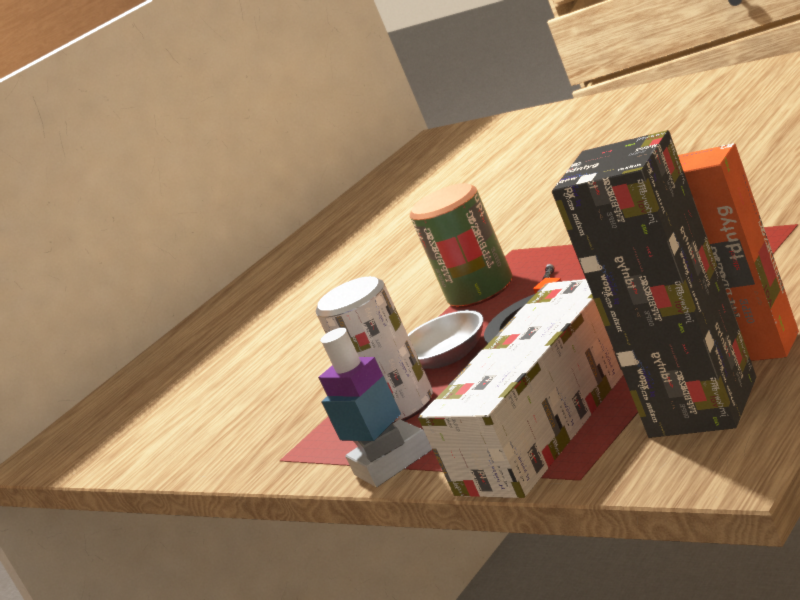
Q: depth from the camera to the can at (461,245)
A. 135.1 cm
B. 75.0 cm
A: A. 135.1 cm
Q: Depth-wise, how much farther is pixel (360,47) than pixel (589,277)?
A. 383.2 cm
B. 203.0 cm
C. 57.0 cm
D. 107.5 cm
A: D. 107.5 cm
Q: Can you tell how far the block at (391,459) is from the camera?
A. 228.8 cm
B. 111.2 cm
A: B. 111.2 cm
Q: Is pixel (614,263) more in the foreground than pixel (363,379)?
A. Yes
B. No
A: A. Yes
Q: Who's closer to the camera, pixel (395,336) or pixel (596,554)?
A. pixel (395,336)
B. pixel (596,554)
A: A. pixel (395,336)
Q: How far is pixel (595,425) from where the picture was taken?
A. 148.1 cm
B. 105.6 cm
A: B. 105.6 cm
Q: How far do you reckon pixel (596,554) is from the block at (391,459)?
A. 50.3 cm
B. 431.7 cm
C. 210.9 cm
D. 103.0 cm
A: D. 103.0 cm
